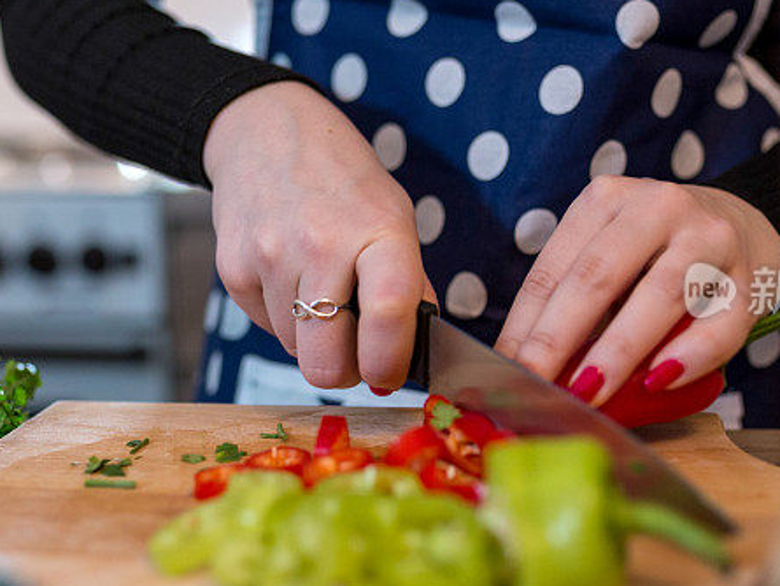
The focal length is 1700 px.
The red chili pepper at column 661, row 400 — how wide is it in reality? 3.0 centimeters
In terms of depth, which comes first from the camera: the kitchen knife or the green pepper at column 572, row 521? The green pepper
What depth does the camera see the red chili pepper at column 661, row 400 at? 91.7 centimeters
